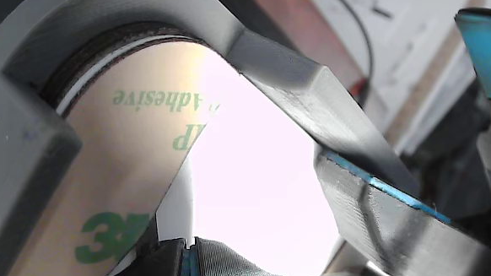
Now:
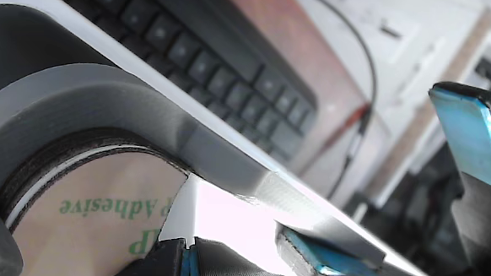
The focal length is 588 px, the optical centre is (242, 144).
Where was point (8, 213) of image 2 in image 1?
[58, 102]
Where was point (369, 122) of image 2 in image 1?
[367, 97]
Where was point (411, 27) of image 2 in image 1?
[400, 7]
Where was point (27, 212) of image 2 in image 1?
[79, 99]
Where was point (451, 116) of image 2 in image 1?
[479, 38]
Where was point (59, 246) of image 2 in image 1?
[109, 144]
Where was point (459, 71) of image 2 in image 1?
[452, 49]
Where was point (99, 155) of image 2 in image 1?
[155, 42]
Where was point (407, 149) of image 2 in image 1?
[402, 128]
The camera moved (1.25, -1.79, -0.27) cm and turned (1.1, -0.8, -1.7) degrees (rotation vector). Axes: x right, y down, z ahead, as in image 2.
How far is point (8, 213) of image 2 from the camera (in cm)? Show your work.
Match in image 1: (58, 102)
Lens distortion: too large to triangulate
Depth by eye ≈ 9.3 cm
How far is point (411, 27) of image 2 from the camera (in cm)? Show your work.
Match in image 1: (400, 7)
Lens distortion: too large to triangulate
Depth by eye ≈ 199.3 cm
